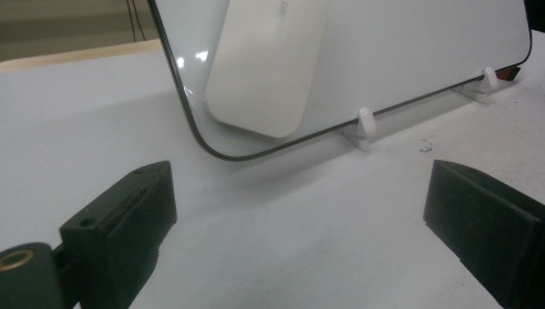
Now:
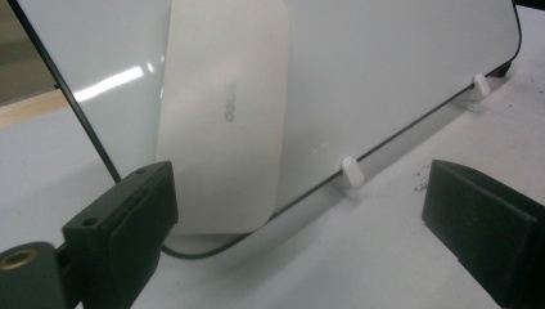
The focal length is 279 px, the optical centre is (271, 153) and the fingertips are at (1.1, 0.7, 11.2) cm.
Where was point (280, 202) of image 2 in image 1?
[302, 129]
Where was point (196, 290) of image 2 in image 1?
[218, 195]
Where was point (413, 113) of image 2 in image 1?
[425, 87]
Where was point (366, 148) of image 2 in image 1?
[382, 106]
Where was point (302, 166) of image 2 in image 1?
[325, 105]
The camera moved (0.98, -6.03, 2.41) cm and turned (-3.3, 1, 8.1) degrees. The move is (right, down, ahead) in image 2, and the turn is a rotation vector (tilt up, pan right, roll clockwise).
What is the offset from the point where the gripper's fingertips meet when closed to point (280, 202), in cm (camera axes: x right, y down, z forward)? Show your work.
Same point in image 1: (302, 129)
Lens distortion: small
Without the rotation = (302, 129) rotated by (3.3, -1, -8.1) degrees = (292, 109)
Shift in y = 109 − 202 = -93 px
Pixels from centre = 109 − 153 = -44 px
Depth = (focal length × move down − pixels from centre × move ahead) ÷ shift = (279 × (-6.03) − (-44) × 2.41) ÷ (-93) = (-1682.37 − (-106.04)) ÷ (-93) = -1576.33 ÷ (-93) = 16.9 cm
Right of the camera = (x − centre x) × depth ÷ focal length = (280 − 271) × 16.9 ÷ 279 = 0.5 cm
Down from the camera = (y − centre y) × depth ÷ focal length = (202 − 153) × 16.9 ÷ 279 = 3.0 cm
Offset = (right, down, depth) − fingertips = (0.5, 3.0, 16.9) − (1.1, 0.7, 11.2) = (-0.6, 2.3, 5.7) cm
Between the fingers? no
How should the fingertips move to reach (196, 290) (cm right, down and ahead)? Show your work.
Same point in image 1: (218, 195)
Lens distortion: small
Without the rotation = (218, 195) rotated by (3.3, -1, -8.1) degrees = (219, 186)
Shift in y = 186 − 290 = -104 px
Pixels from centre = 186 − 153 = 33 px
Depth = (focal length × move down − pixels from centre × move ahead) ÷ shift = (279 × (-6.03) − 33 × 2.41) ÷ (-104) = (-1682.37 − 79.53) ÷ (-104) = -1761.9 ÷ (-104) = 16.9 cm
Right of the camera = (x − centre x) × depth ÷ focal length = (196 − 271) × 16.9 ÷ 279 = -4.5 cm
Down from the camera = (y − centre y) × depth ÷ focal length = (290 − 153) × 16.9 ÷ 279 = 8.3 cm
Offset = (right, down, depth) − fingertips = (-4.5, 8.3, 16.9) − (1.1, 0.7, 11.2) = (-5.6, 7.6, 5.7) cm
Between the fingers? no
